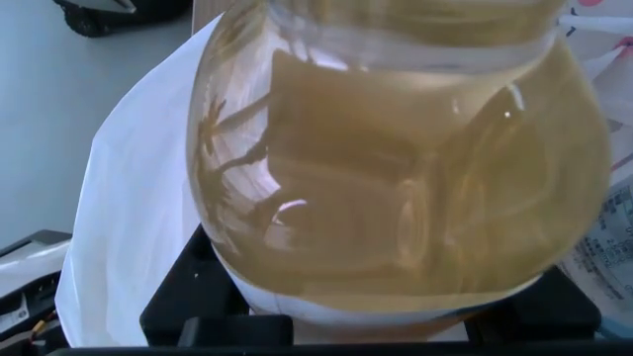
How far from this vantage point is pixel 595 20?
0.176m

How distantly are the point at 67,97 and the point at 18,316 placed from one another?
0.844 m

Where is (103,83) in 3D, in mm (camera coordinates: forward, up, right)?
(1195, 344, -790)

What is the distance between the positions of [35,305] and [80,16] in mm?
1130

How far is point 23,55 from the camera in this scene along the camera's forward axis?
1272 millimetres

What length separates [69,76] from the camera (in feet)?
3.985

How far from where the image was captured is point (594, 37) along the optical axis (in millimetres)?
175

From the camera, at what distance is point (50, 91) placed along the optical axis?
117.8 centimetres

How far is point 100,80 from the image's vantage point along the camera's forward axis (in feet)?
3.951

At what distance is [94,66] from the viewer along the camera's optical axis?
4.070 feet

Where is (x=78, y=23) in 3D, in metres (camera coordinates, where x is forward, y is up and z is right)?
(1.265, 0.602, -0.935)

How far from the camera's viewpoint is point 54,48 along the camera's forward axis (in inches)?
50.93

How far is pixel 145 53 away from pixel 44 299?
0.981 metres

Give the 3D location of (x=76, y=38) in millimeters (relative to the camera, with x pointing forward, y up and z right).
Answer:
(1324, 569, -987)

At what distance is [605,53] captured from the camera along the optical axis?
175 millimetres
